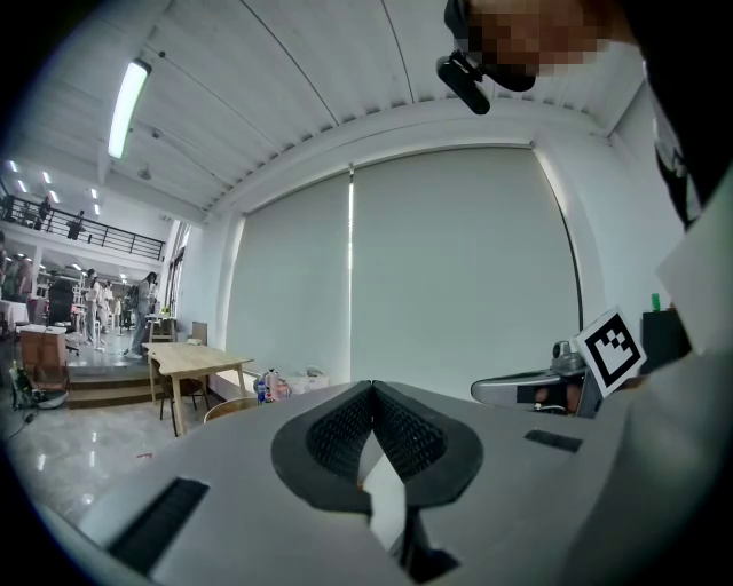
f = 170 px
What's the depth to point column 393, row 226? A rough figure will do.
Answer:
1.3 m
Could you check which is nearer to the camera, point column 361, row 175 or point column 247, row 259?
Answer:
point column 361, row 175
Is point column 292, row 262 nearer the camera than point column 397, row 340 is? Yes or no?
Answer:
no
